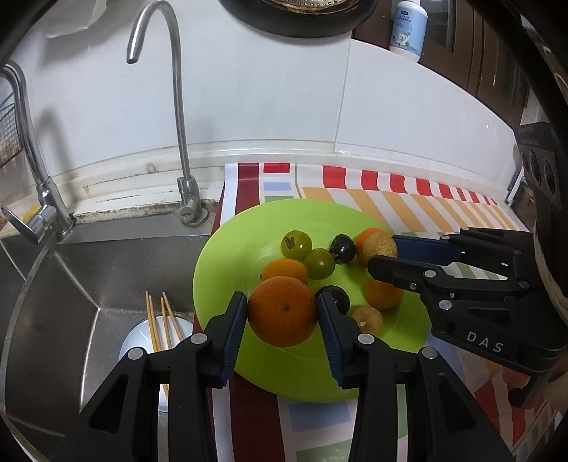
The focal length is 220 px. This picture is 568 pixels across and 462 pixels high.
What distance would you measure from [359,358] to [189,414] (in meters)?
0.06

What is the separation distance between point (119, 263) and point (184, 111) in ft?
0.83

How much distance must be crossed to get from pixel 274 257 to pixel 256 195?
0.13 meters

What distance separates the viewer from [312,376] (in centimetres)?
12.2

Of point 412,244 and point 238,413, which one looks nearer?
point 238,413

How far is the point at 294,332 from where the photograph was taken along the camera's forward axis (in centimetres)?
10.6

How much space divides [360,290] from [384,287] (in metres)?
0.03

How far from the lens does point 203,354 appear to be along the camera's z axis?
0.07 metres

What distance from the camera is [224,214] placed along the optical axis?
273mm

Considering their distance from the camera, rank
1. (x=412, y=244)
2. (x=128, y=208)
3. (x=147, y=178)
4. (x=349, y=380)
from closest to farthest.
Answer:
(x=349, y=380) → (x=412, y=244) → (x=128, y=208) → (x=147, y=178)

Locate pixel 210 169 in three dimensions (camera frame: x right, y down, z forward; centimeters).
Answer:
(-11.5, -9.8, 32.4)

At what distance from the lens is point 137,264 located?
0.902ft

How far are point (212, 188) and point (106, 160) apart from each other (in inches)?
8.68

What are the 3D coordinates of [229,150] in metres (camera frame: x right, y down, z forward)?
(-0.085, -0.127, 0.321)

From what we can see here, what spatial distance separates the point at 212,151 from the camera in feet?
1.04

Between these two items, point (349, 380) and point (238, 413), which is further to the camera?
point (238, 413)

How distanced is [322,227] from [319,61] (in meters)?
0.24

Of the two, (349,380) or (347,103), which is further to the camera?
(347,103)

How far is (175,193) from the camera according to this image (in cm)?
30.9

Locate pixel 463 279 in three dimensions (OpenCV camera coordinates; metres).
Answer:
(0.093, 0.024, 0.083)

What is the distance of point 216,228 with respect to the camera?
0.26 m

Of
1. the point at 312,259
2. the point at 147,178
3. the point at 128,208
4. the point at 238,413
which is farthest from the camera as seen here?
the point at 147,178

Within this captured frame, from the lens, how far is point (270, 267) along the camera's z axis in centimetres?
17.1
